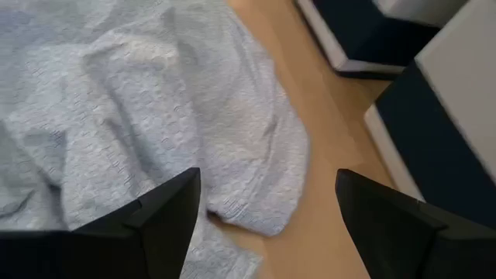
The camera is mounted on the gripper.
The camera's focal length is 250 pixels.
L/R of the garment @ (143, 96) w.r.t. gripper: Left.
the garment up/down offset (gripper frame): 1.0 inches up.
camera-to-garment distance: 5.8 inches.
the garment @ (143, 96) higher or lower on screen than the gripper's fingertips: Higher.
